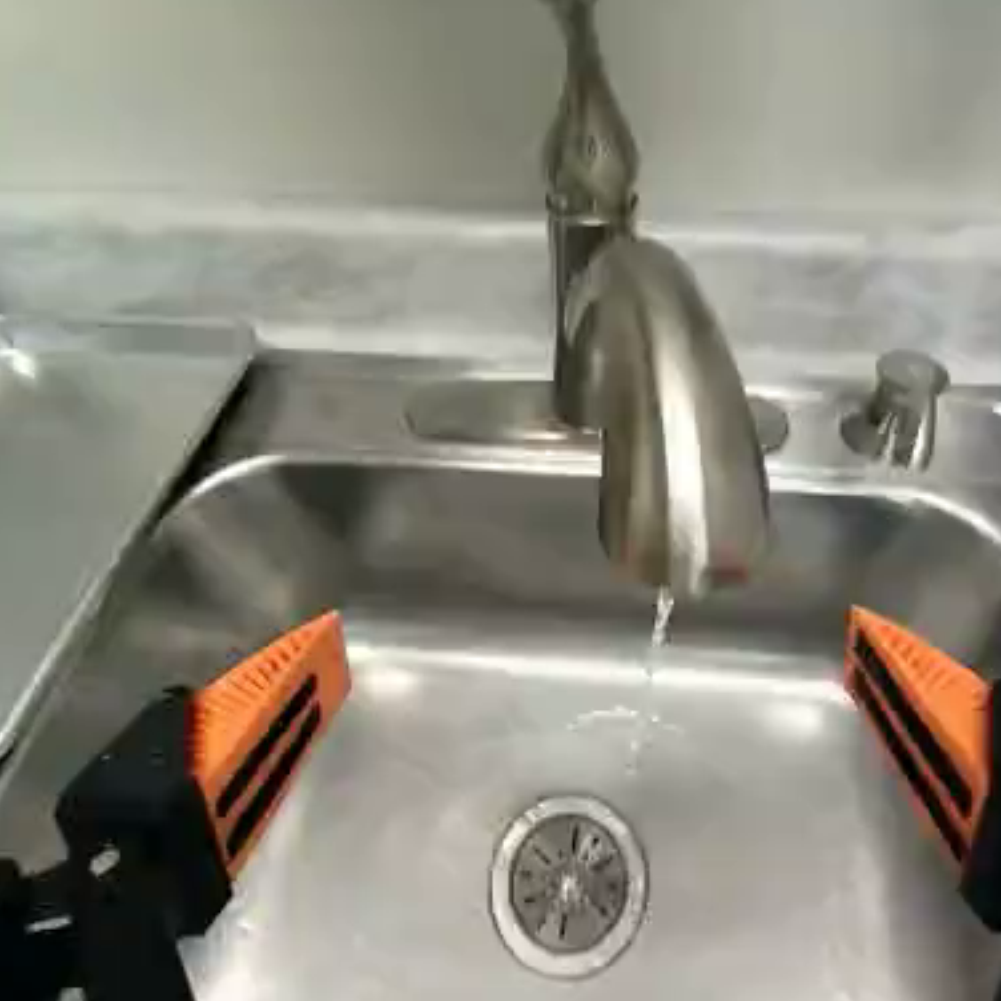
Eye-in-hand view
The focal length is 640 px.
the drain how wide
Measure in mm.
About 112mm
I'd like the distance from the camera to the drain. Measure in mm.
About 461mm
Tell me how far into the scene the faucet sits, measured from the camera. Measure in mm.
About 175mm
